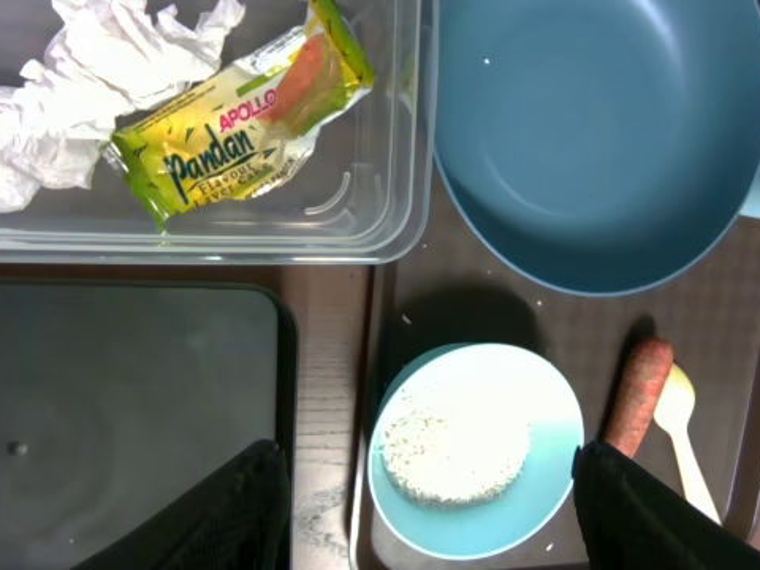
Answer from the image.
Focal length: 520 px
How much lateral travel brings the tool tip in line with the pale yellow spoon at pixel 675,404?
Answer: 16.7 centimetres right
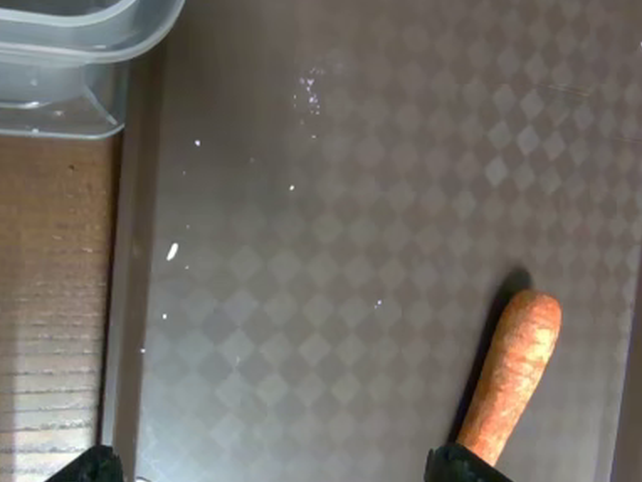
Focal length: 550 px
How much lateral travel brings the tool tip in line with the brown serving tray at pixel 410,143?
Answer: 6.3 centimetres right
